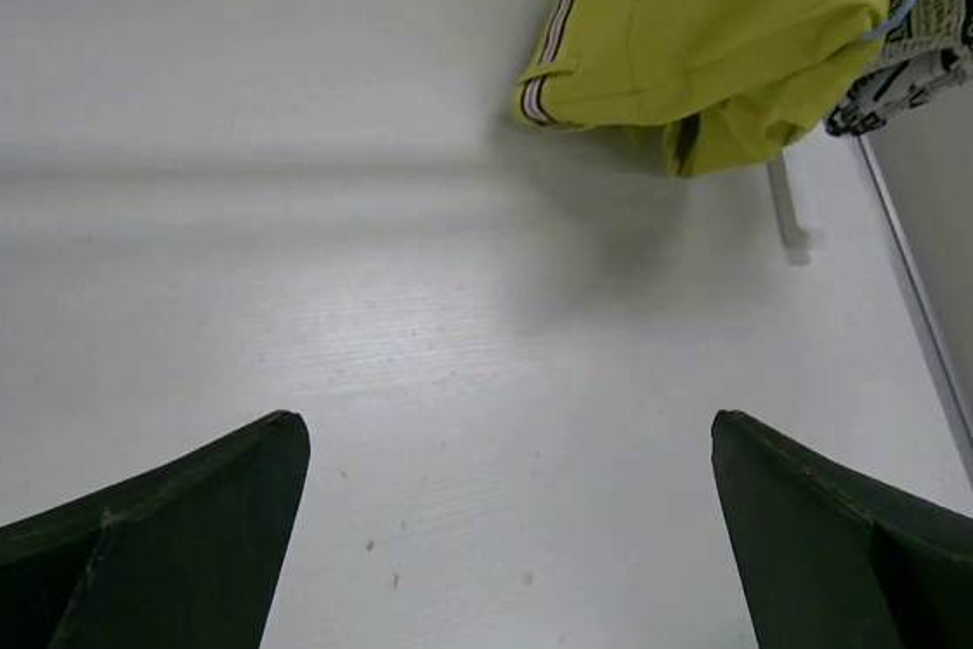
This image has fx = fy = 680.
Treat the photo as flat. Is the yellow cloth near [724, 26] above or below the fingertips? Above
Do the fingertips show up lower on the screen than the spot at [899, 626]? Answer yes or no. No
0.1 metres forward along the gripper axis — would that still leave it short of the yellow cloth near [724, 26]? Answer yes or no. Yes
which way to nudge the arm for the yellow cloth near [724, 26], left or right Right
